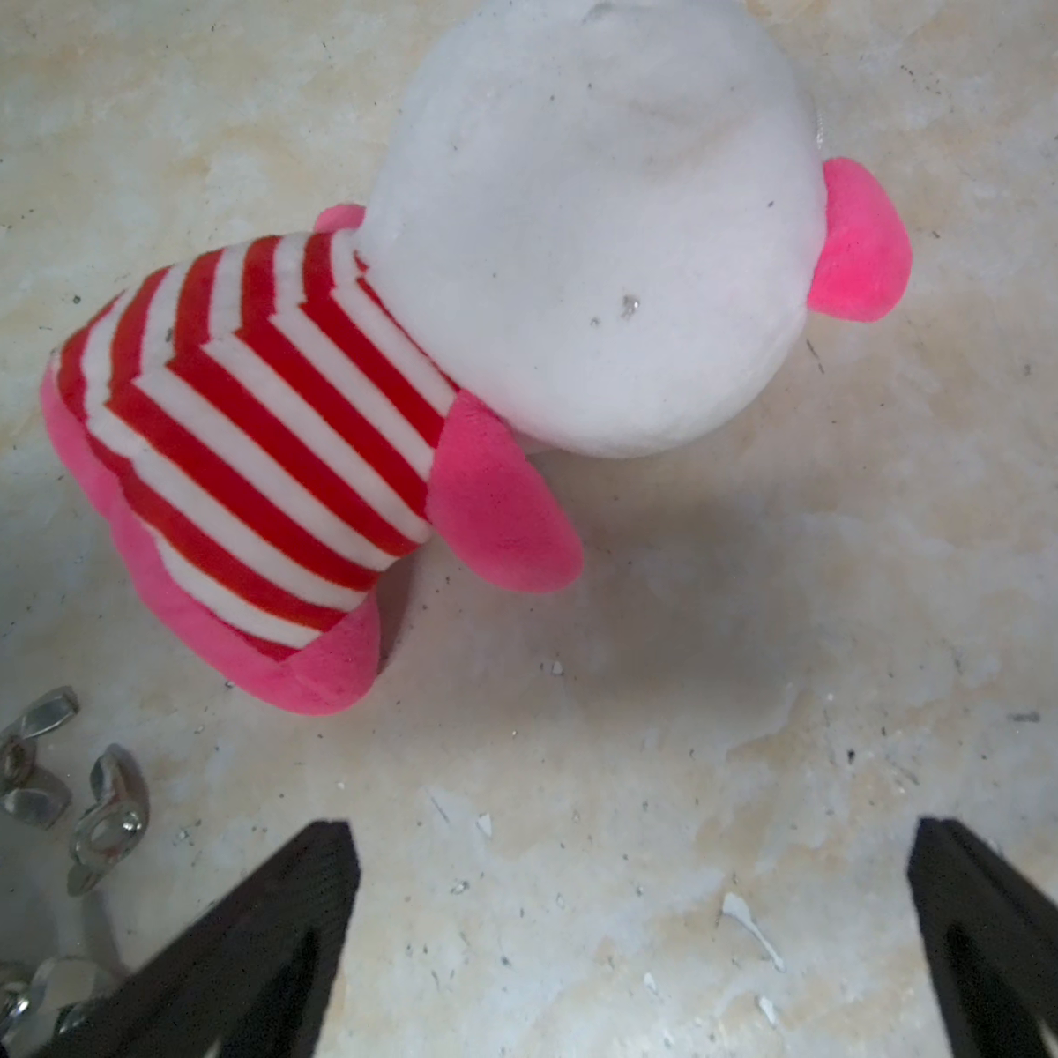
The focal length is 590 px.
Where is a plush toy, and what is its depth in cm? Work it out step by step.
Position in the image: (609, 229)
Edges: (143, 599), (796, 80)
Size in the image = sqrt((796 - 143)**2 + (599 - 80)**2) = 834 px
Physical size ~ 17.1 cm
Distance = focal length * physical size / size in the image = 590 * 17.1 / 834 = 12.1 cm
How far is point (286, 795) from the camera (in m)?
0.170
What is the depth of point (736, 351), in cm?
12.4
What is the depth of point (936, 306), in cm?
18.4
